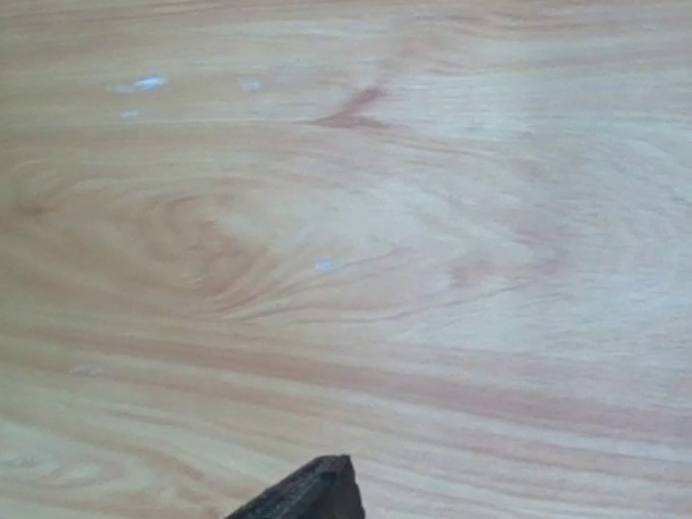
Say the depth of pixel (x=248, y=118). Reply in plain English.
Depth: 30.9 centimetres.
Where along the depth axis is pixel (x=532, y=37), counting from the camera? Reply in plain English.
I'd say 25.3 centimetres.
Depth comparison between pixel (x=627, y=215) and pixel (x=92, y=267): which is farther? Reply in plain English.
Probably pixel (x=92, y=267).
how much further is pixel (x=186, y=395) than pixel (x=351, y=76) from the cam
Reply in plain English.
The gap is 5.5 centimetres.
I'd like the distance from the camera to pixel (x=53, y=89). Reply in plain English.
35.4 centimetres, roughly.
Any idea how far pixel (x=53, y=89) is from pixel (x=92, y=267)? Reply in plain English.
It's about 5.7 centimetres.
